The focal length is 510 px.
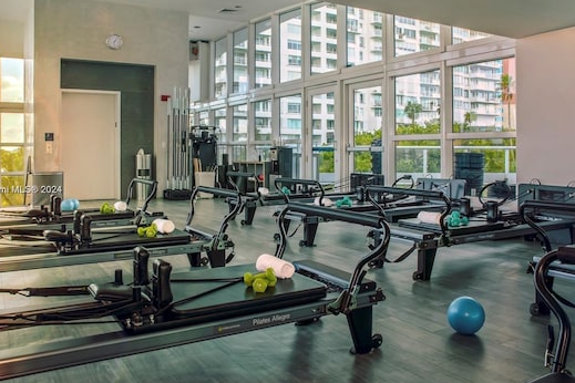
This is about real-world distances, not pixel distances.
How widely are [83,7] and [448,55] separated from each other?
282 inches

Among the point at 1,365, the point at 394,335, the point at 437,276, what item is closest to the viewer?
the point at 1,365

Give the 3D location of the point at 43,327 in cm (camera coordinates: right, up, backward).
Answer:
(-141, -79, -290)

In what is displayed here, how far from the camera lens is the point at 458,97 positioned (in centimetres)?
732

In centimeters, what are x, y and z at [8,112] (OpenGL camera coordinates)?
(-729, 207, -1304)

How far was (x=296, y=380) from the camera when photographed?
2228 mm

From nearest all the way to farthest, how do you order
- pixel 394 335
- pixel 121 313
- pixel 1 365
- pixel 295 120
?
pixel 1 365, pixel 121 313, pixel 394 335, pixel 295 120

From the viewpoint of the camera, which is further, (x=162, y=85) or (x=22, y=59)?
(x=22, y=59)

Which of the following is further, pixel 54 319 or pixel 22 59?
pixel 22 59

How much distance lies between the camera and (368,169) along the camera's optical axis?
8.88m

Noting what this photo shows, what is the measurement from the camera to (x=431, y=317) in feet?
10.3

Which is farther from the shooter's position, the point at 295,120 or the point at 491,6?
the point at 295,120

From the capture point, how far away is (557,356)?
1.68 metres

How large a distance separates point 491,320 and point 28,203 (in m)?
9.22

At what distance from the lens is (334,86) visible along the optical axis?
956 centimetres

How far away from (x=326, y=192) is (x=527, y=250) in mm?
4062

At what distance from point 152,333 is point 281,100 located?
31.4 ft

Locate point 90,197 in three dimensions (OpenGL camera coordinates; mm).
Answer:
(-4322, -133, -10996)

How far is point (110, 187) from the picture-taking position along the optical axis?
11.2 metres

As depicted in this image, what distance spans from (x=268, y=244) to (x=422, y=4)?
2.88 m

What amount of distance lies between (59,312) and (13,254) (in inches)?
58.2

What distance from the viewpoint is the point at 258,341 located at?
2.68 meters

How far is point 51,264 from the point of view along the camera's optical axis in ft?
10.5
